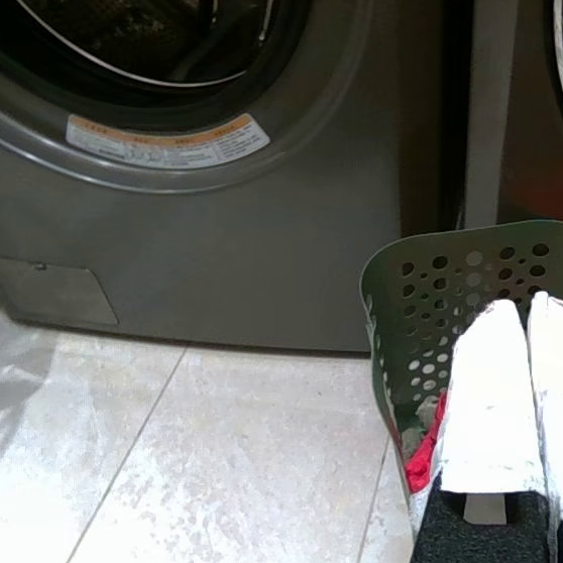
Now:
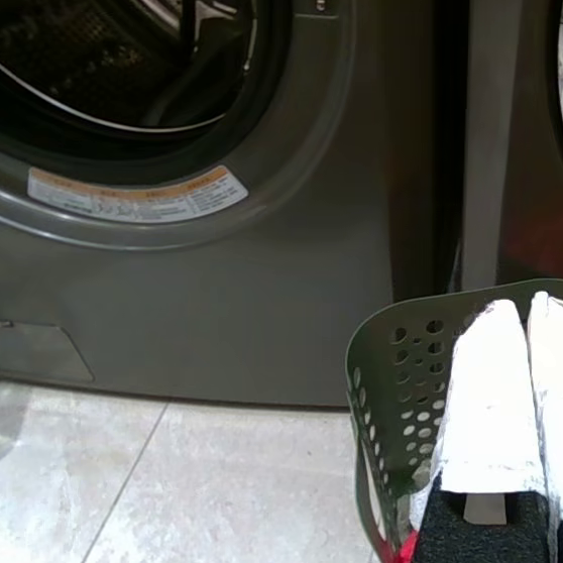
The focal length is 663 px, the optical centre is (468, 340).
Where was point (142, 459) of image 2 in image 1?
[163, 397]
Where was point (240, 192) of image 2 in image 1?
[263, 139]
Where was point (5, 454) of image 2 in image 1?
[35, 390]
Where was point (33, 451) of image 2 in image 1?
[62, 388]
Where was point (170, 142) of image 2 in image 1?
[198, 94]
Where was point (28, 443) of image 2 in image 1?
[57, 381]
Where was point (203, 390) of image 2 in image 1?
[221, 335]
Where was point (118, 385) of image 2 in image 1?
[141, 330]
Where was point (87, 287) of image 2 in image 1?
[117, 230]
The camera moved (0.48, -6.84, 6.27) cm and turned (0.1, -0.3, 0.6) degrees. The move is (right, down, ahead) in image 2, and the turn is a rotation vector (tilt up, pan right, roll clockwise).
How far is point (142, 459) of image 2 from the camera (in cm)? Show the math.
Match in image 1: (163, 397)
Lens distortion: small
With the camera's turn undone = (163, 397) rotated by (-0.1, 0.3, -0.6) degrees = (168, 401)
Parallax in y = 401 − 459 = -58 px
Pixels from centre = 401 − 340 = 61 px
Depth = (focal length × move down − pixels from centre × move ahead) ÷ parallax = (663 × (-6.84) − 61 × 6.27) ÷ (-58) = (-4534.92 − 382.47) ÷ (-58) = -4917.39 ÷ (-58) = 84.8 cm
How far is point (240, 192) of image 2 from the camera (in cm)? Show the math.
Match in image 1: (263, 139)
Lens distortion: small
With the camera's turn undone = (263, 139) rotated by (-0.1, 0.3, -0.6) degrees = (265, 143)
Parallax in y = 143 − 192 = -49 px
Pixels from centre = 143 − 340 = -197 px
Depth = (focal length × move down − pixels from centre × move ahead) ÷ parallax = (663 × (-6.84) − (-197) × 6.27) ÷ (-49) = (-4534.92 − (-1235.19)) ÷ (-49) = -3299.73 ÷ (-49) = 67.3 cm
